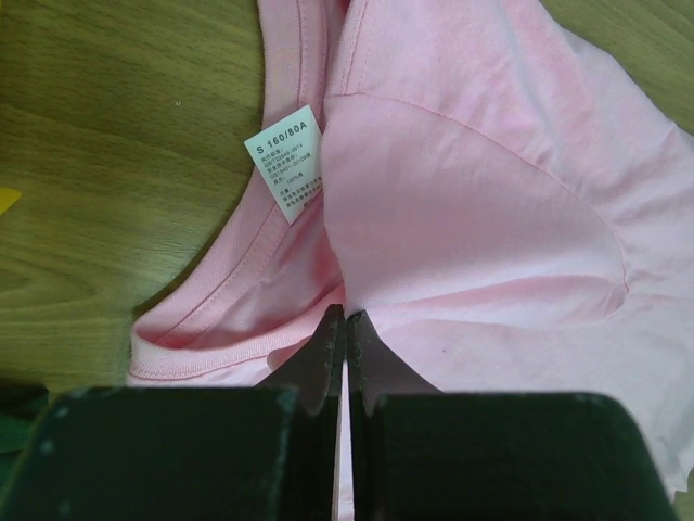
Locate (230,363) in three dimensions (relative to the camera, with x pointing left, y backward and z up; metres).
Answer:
(0.055, -0.197, -0.048)

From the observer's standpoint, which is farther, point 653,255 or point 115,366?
point 653,255

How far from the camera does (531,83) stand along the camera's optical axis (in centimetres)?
20.9

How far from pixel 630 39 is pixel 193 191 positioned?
235 mm

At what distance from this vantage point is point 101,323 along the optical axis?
6.96 inches

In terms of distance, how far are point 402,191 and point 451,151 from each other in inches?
1.27

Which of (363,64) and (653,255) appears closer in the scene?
(363,64)

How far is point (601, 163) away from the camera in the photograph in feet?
0.811

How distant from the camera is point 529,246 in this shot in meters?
0.234

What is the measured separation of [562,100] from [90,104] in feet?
0.712

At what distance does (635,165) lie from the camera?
259mm

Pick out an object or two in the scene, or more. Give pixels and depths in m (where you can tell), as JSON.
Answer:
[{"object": "white size label", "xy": [284, 161], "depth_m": 0.181}, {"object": "collar", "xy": [308, 328]}]

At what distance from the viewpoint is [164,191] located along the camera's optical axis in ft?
0.551

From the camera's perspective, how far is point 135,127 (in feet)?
0.513

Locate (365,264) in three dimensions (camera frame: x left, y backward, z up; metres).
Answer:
(-0.007, -0.189, -0.002)

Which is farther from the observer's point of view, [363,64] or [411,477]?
[363,64]

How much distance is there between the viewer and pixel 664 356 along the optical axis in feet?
1.180

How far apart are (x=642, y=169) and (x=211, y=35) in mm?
258
